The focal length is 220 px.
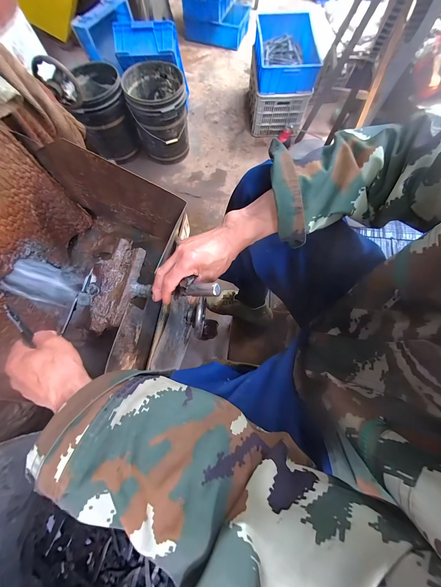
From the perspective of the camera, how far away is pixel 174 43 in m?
1.25

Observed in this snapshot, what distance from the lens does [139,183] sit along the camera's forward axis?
1.358ft

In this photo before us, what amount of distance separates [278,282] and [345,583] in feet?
1.07

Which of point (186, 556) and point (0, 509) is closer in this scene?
point (186, 556)

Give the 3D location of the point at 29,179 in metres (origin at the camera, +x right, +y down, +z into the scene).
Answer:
(-0.383, -0.229, 0.420)

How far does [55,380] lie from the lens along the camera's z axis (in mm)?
240

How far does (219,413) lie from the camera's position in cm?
23.2

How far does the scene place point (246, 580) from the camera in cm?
15.5

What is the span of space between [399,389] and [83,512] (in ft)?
1.06

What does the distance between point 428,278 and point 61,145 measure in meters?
0.57

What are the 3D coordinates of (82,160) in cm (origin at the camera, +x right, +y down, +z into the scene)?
(-26.2, -25.3, 39.7)

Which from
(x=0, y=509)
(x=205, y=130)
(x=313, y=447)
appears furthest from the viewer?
(x=205, y=130)

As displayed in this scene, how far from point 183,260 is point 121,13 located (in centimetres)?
216.1

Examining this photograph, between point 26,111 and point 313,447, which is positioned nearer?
point 313,447

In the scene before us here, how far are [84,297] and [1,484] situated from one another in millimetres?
363

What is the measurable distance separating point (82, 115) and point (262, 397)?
70.18 inches

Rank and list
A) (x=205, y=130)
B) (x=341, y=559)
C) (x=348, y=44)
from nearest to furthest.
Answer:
(x=341, y=559), (x=348, y=44), (x=205, y=130)

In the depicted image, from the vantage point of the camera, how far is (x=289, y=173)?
0.27 m

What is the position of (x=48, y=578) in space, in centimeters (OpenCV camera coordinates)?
(-29.8, 49.1, 38.3)

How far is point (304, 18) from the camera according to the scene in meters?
1.38

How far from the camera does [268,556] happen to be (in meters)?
0.14

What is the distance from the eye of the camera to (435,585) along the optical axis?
112mm
